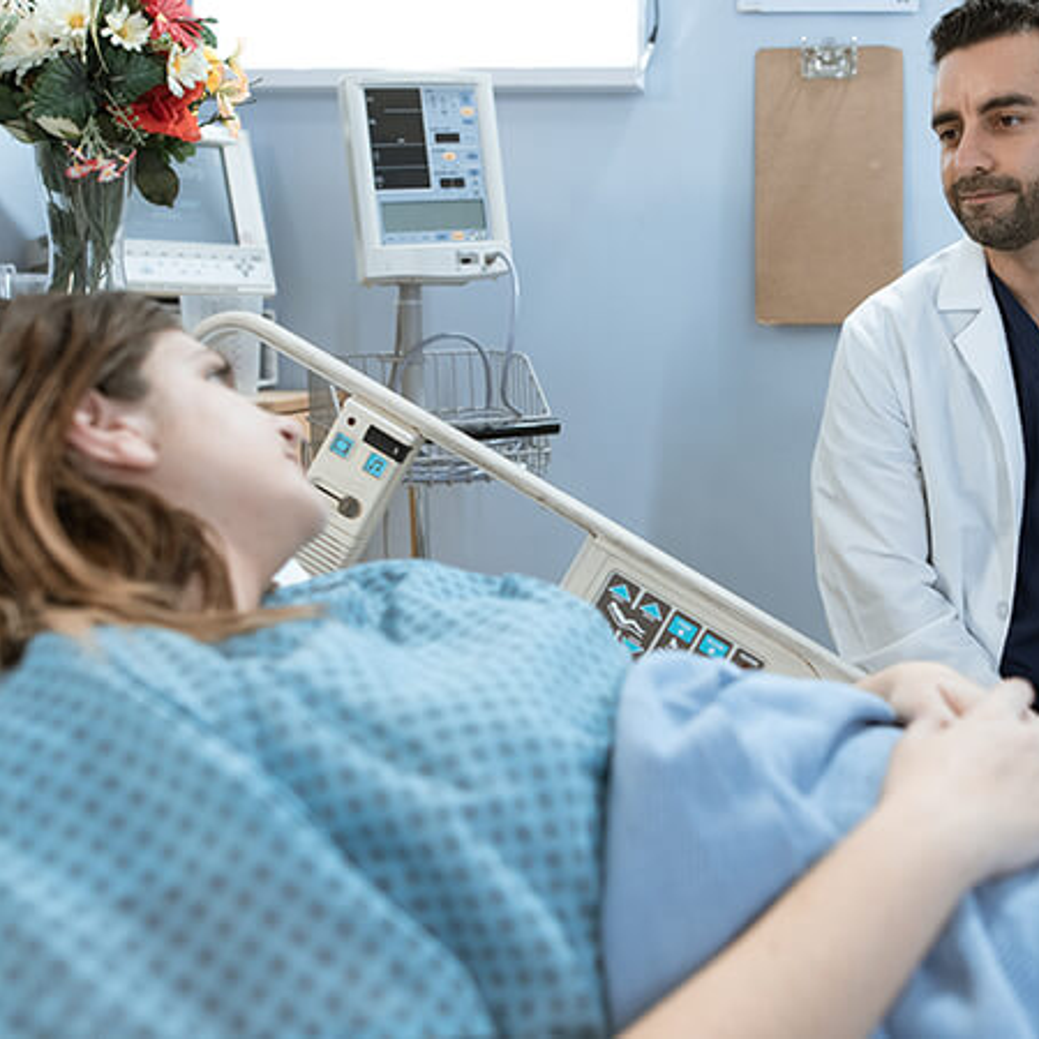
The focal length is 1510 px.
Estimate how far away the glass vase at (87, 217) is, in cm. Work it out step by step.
Edge pixels: (61, 146), (77, 292)
Actual size: about 19.0 cm
Apparent size = sqrt((77 - 61)^2 + (292 - 146)^2) = 147 px
Depth = focal length * actual size / apparent size = 1510 * 19.0 / 147 = 195.2 cm
